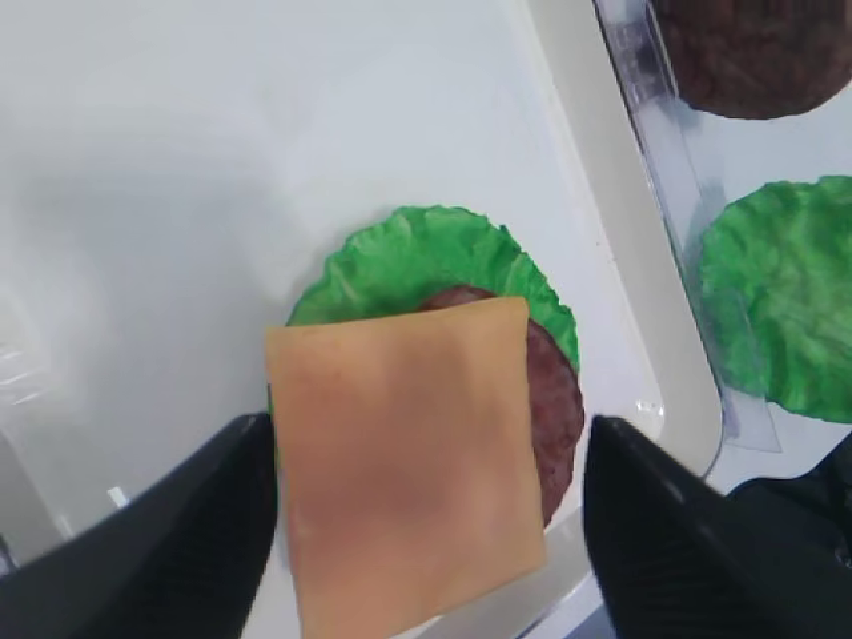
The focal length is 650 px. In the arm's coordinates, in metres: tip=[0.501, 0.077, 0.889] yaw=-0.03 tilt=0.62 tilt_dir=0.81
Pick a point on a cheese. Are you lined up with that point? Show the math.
Cheese: at (406, 459)
Where the gripper would land, going straight down: (356, 417)
Gap right in the image ≈ 0.014 m
Gap up in the image ≈ -0.012 m
Image right, in the arm's axes = (cos(yaw), sin(yaw)) = (cos(-0.03), sin(-0.03)) = (1.000, -0.030)
Image up, in the arm's axes = (-sin(yaw), cos(yaw)) = (0.030, 1.000)
Move = gap right · image right + gap up · image up = 0.014 · (1.000, -0.030) + (-0.012) · (0.030, 1.000) = (0.014, -0.012) m
Target = tip + move = (0.501, 0.077) + (0.014, -0.012) = (0.515, 0.065) m
Length of the move = √(0.014² + (-0.012)²) = 0.018 m
Lined up (within 0.02 m)? 0.018 < 0.02, so yes
